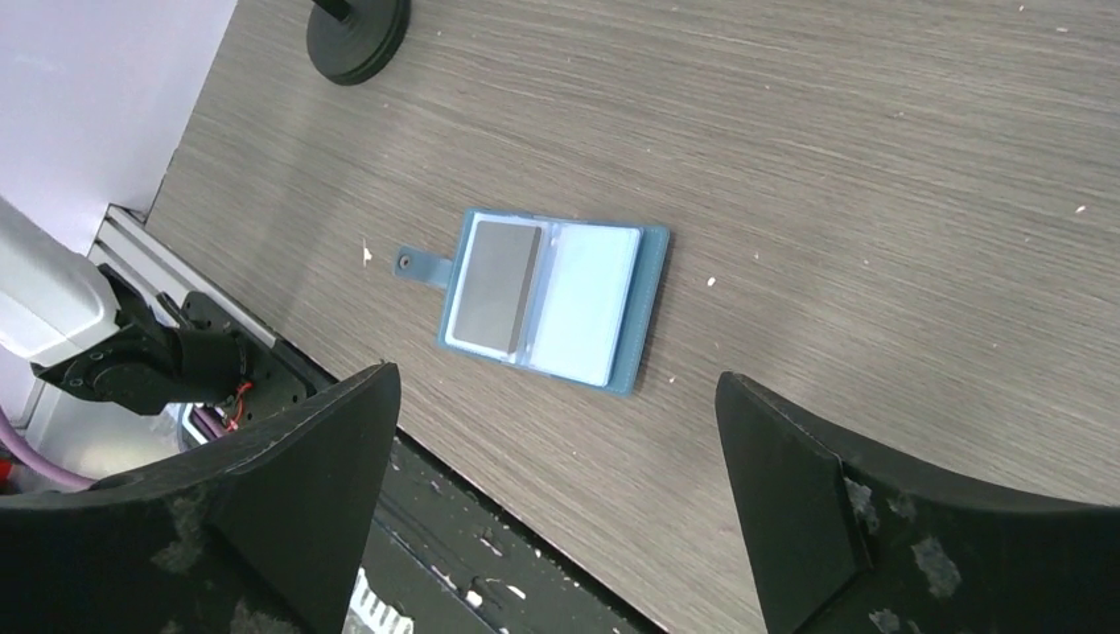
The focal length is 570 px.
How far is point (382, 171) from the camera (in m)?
0.47
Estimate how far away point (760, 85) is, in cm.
34.0
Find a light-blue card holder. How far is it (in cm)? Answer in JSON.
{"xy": [550, 280], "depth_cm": 36.9}
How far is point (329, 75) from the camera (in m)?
0.49
